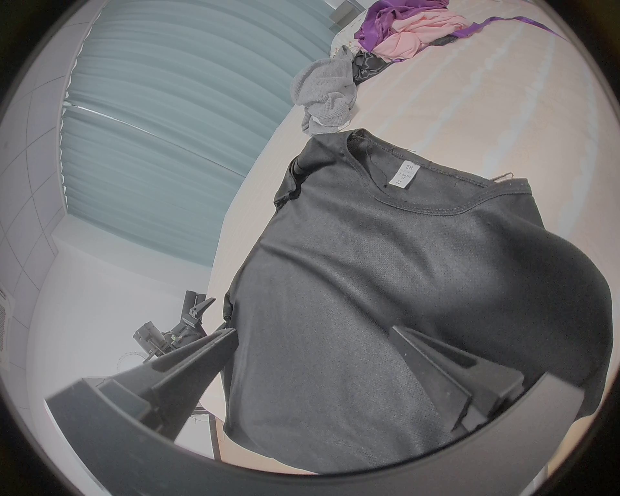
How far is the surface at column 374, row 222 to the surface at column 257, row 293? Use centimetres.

Approx. 26.5 cm.

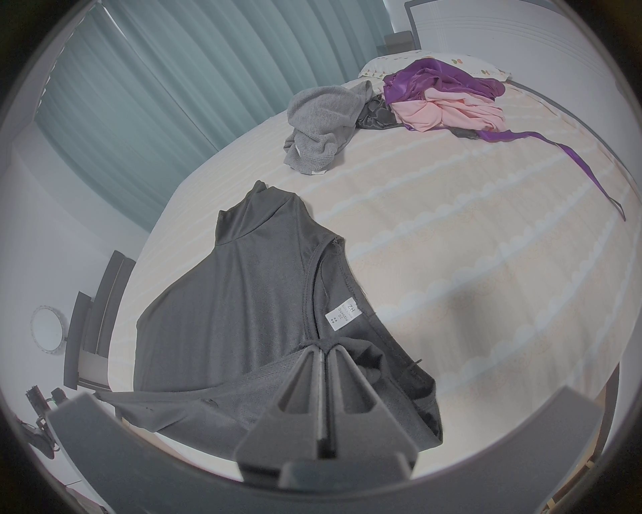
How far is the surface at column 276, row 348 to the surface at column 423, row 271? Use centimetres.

Approx. 17.0 cm.

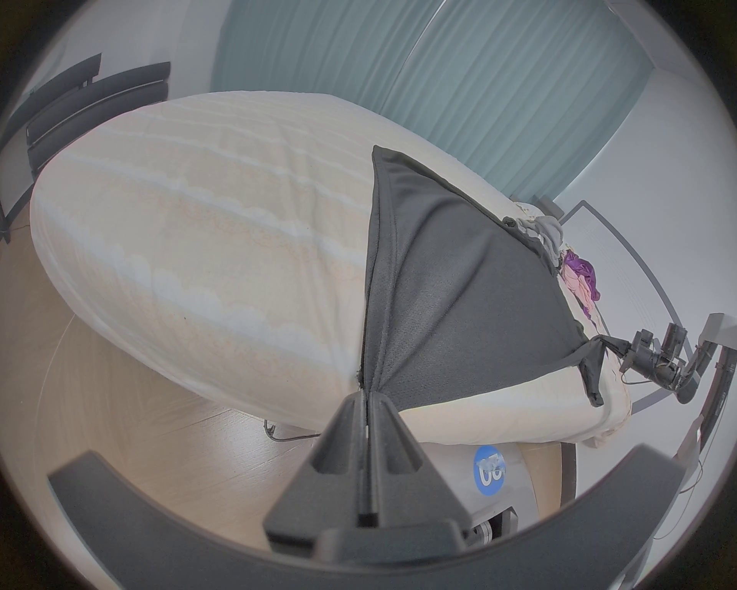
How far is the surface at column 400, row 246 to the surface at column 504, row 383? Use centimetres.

Approx. 15.3 cm.

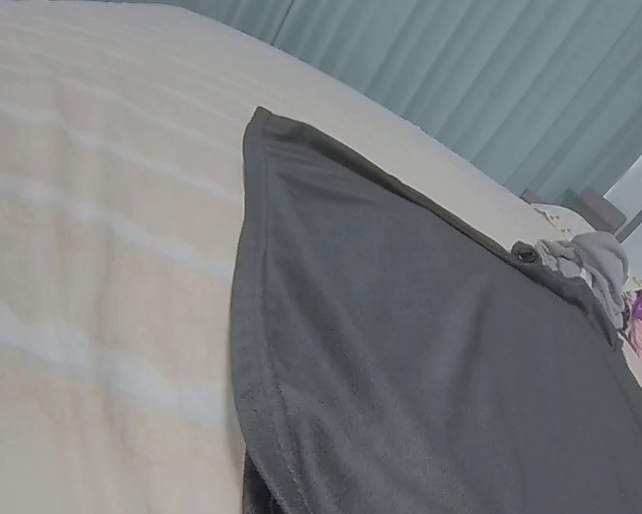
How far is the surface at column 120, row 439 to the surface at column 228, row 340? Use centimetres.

Approx. 6.1 cm.

